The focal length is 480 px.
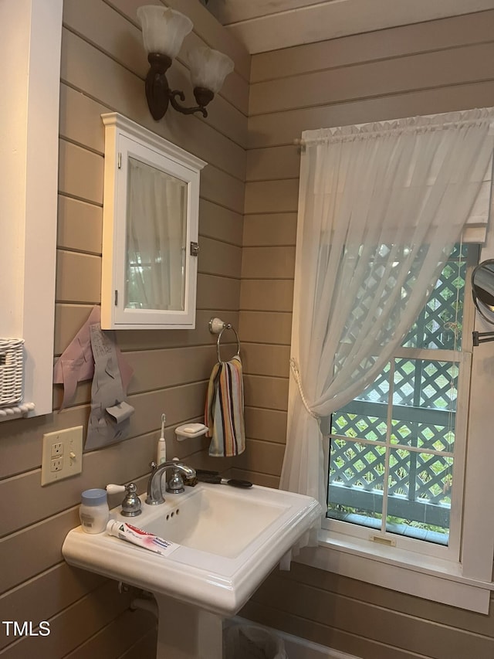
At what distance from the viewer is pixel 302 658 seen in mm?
1879

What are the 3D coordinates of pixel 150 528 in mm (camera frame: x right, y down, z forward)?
(-268, 556, 1334)

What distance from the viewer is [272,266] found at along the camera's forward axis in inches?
76.7

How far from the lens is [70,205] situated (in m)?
1.18

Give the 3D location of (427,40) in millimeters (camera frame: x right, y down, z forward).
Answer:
(634, -1015, 1682)

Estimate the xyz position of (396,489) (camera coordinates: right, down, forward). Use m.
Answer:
(0.57, 0.61, 1.83)

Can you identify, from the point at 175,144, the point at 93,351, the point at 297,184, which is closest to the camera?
the point at 93,351

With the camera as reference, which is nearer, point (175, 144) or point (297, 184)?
point (175, 144)

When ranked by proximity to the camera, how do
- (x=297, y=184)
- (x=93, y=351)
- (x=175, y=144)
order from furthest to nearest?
1. (x=297, y=184)
2. (x=175, y=144)
3. (x=93, y=351)

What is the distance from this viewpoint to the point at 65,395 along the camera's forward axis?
1.18 metres

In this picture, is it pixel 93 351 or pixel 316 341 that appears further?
pixel 316 341

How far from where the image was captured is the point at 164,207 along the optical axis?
4.82 feet

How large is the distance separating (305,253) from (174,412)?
76 cm

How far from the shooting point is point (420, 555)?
1.76 meters

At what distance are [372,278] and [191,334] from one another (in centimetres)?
67

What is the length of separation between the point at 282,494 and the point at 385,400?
21.9 inches

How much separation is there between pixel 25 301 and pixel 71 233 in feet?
0.73

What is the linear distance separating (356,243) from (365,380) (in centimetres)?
48

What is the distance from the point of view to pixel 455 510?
1.71 m

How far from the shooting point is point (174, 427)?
1631 millimetres

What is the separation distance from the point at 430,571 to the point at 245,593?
3.10ft

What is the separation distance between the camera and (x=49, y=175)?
110 cm

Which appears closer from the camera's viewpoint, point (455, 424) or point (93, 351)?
point (93, 351)
